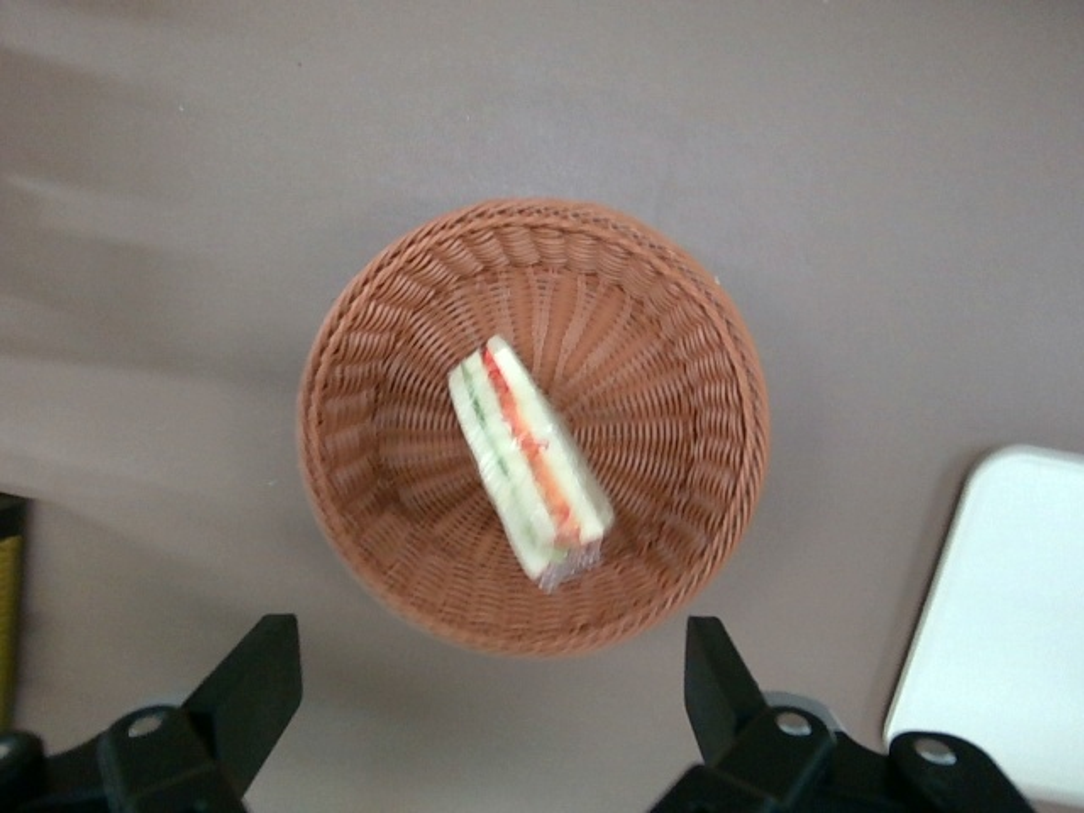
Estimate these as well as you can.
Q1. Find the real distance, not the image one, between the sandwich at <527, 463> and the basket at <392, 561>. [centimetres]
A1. approx. 14.3 centimetres

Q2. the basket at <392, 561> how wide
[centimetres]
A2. approx. 29.1 centimetres

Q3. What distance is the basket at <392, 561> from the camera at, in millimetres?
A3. approx. 445 millimetres

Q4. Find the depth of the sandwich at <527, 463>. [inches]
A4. approx. 14.4 inches

